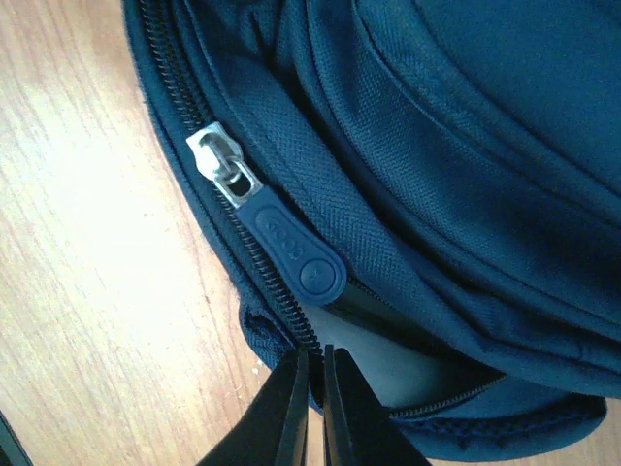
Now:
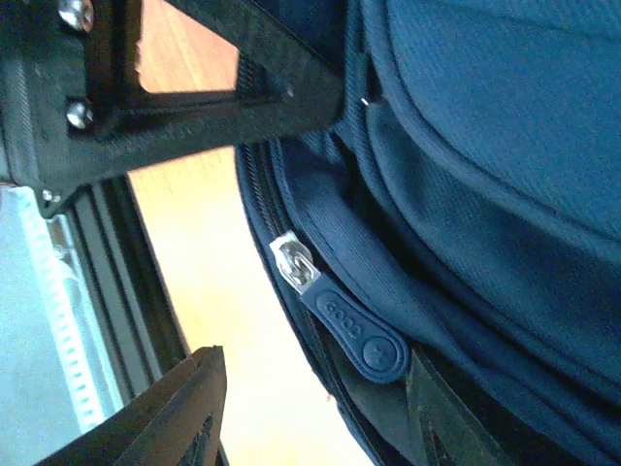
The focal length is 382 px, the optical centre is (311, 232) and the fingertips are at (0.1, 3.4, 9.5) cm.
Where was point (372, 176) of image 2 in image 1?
[307, 69]
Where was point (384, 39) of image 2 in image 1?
out of view
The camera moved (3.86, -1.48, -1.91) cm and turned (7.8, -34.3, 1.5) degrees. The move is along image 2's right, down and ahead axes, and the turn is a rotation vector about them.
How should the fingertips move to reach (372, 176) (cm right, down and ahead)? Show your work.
Match in image 1: (307, 69)
Lens distortion: small
Corrected for the turn = (307, 69) rotated by (-7.8, 34.3, -1.5) degrees = (554, 101)
Parallax in x = 554 - 372 = 182 px
Pixels from centre = 554 - 311 = 243 px
Depth = (focal length * move right - pixels from centre * move ahead) / parallax = (382 * 3.86 - 243 * (-1.91)) / 182 = (1474.52 - (-464.13)) / 182 = 1938.65 / 182 = 10.7 cm
Right of the camera = (x - centre x) * depth / focal length = (372 - 311) * 10.7 / 382 = 1.7 cm
Down from the camera = (y - centre y) * depth / focal length = (176 - 232) * 10.7 / 382 = -1.6 cm
Offset = (right, down, depth) - fingertips = (1.7, -1.6, 10.7) - (0.1, 3.4, 9.5) = (1.6, -5.0, 1.2) cm
Between the fingers? no
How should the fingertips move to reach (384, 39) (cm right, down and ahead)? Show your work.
Match in image 1: out of view, so can't triangulate
Estimated depth ≈ 7.5 cm
Right of the camera = (x - centre x) * depth / focal length = (384 - 311) * 7.5 / 382 = 1.4 cm
Down from the camera = (y - centre y) * depth / focal length = (39 - 232) * 7.5 / 382 = -3.8 cm
Offset = (right, down, depth) - fingertips = (1.4, -3.8, 7.5) - (0.1, 3.4, 9.5) = (1.3, -7.2, -2.0) cm
Between the fingers? no
